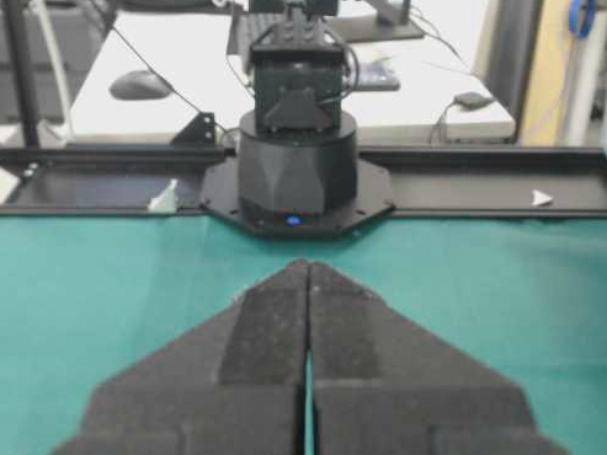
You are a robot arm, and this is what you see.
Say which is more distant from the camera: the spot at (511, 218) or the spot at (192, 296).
spot at (511, 218)
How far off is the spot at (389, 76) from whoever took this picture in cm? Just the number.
125.4
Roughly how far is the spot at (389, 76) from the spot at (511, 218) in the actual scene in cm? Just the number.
48.2
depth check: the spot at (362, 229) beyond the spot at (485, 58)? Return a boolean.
false
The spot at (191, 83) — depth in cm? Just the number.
122.2
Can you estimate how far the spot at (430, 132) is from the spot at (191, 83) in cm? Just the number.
37.3
